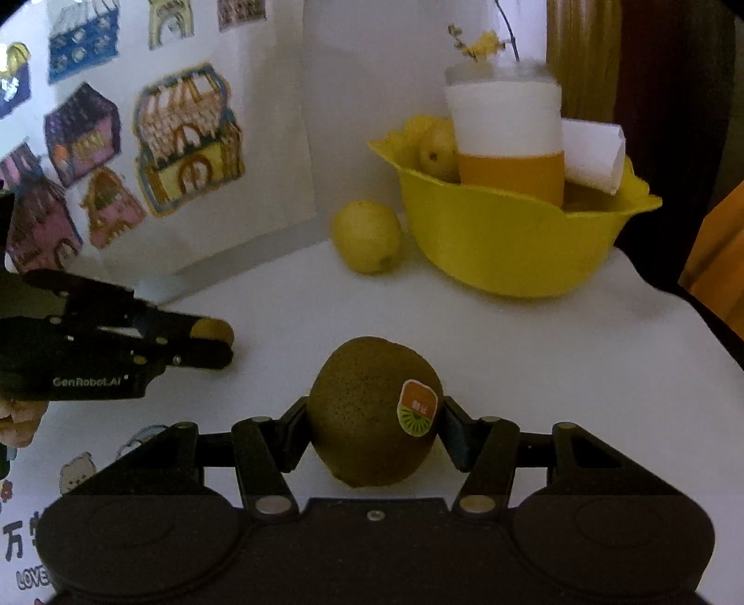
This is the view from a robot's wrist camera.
Comparing the kiwi at pixel [372, 411] with the yellow bowl at pixel [506, 242], the object at greater depth is the yellow bowl.
The real-world width of the lone lemon at pixel [367, 235] is close to 56 mm.
The Euclidean distance from the kiwi at pixel [372, 411] to the white-and-orange cup at pixel [506, 144] measures 178 mm.
Of the white bench at pixel [534, 363] and the lone lemon at pixel [367, 235], the one farther from the camera is the lone lemon.
